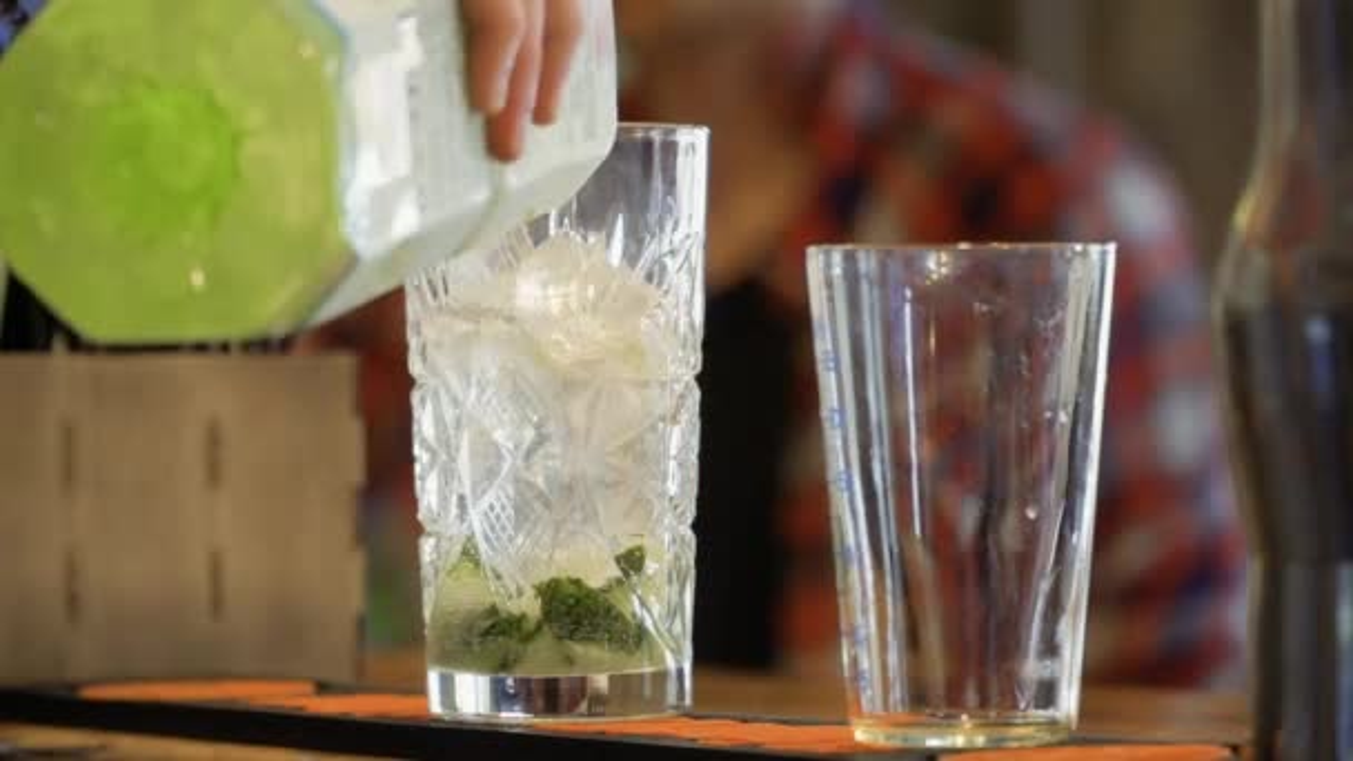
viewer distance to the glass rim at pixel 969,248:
1.123 m
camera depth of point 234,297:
1.025 m
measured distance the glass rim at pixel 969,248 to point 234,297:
0.221 m
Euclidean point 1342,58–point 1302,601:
0.136 m
